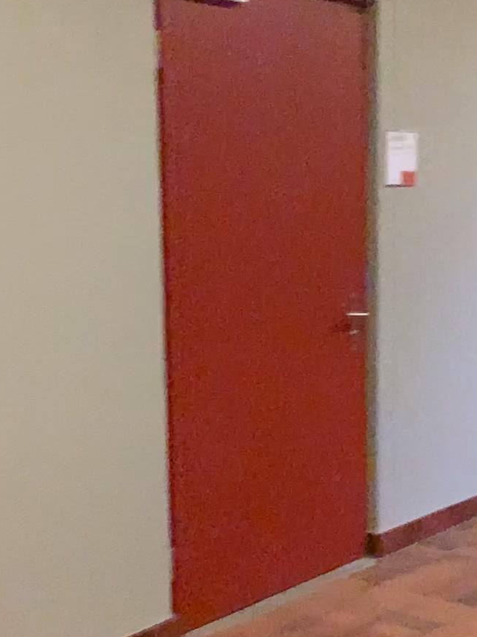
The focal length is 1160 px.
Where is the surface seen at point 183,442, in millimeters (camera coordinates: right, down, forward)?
(-182, 410, 3851)

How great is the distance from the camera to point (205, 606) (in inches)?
156

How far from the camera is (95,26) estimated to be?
3.44m

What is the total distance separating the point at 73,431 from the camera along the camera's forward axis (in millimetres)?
3463

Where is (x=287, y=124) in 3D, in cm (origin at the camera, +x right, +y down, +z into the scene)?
(18, -69, 420)

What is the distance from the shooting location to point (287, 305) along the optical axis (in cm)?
428

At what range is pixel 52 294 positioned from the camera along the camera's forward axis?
3.37 m

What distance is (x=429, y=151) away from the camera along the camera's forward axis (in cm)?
485

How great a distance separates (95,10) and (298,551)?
2.12 m

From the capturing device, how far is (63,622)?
346 centimetres

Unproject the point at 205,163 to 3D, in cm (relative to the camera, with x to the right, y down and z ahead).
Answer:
(-11, -51, 388)

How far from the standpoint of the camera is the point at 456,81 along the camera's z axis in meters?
4.95

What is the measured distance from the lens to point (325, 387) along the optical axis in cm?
450
